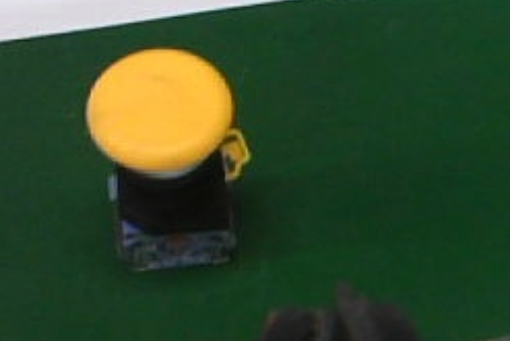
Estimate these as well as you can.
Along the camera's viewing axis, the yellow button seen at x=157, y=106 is 10.6 inches out.
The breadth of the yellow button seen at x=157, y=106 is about 1.5 inches.
